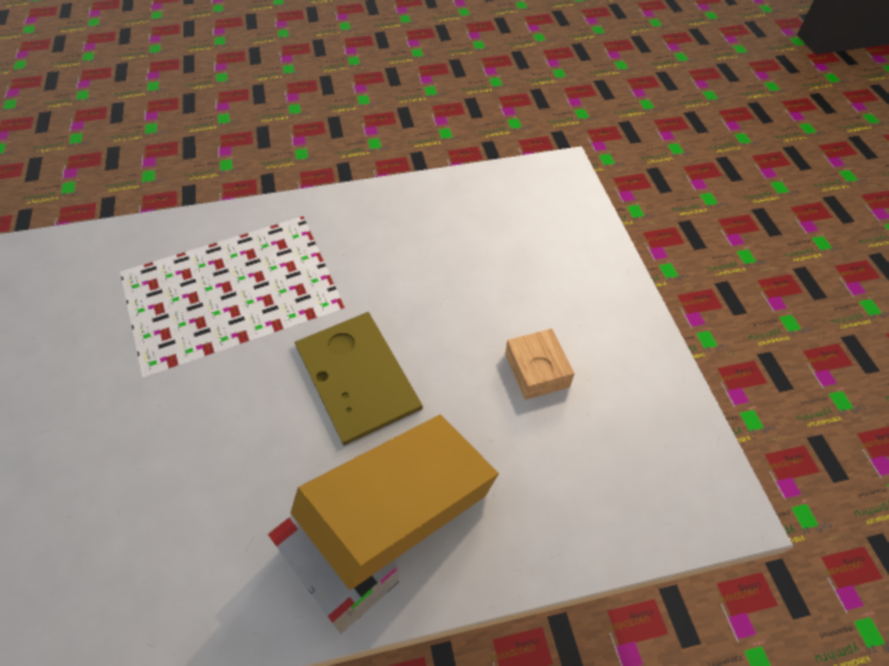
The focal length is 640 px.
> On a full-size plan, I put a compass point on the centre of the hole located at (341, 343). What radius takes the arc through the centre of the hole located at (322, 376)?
5.8 cm
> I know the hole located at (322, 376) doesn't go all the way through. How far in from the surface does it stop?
0.9 cm
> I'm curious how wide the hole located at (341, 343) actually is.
3.8 cm
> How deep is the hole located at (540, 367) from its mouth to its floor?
0.4 cm
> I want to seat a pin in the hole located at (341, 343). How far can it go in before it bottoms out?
0.6 cm
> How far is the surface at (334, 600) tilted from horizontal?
0°
